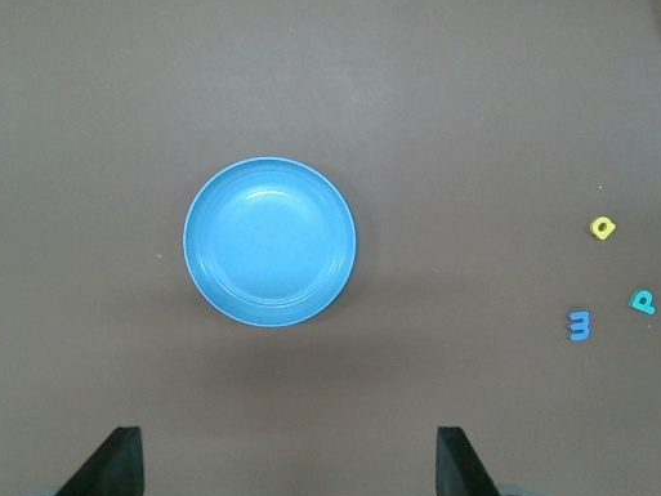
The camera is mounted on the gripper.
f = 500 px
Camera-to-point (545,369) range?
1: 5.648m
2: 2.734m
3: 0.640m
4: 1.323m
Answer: 3
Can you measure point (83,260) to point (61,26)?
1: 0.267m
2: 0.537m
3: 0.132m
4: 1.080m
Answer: 1
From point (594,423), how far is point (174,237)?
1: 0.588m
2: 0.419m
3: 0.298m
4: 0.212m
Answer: 1
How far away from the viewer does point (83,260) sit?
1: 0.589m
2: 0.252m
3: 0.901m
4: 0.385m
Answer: 1
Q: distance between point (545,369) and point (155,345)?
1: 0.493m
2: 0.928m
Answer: 1
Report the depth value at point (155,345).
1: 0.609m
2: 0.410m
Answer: 1
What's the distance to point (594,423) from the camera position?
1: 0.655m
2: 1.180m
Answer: 1
